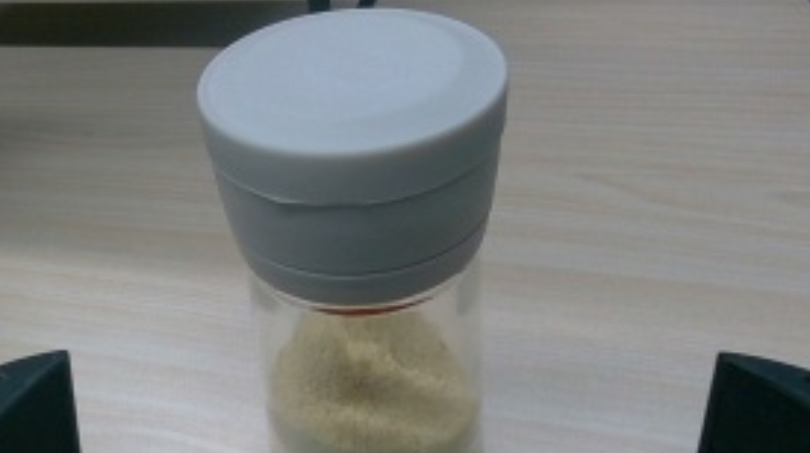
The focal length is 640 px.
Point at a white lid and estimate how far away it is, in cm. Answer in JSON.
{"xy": [351, 101], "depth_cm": 10.8}
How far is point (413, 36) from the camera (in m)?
0.121
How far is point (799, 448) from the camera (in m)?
0.074
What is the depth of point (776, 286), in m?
0.245
